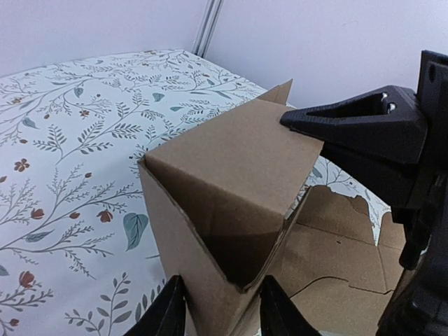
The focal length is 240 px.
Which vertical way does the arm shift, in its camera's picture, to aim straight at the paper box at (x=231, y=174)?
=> In the picture, up.
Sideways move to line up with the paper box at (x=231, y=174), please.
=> Roughly 0.1 inches right.
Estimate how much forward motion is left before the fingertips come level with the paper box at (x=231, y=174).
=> 0.4 inches.
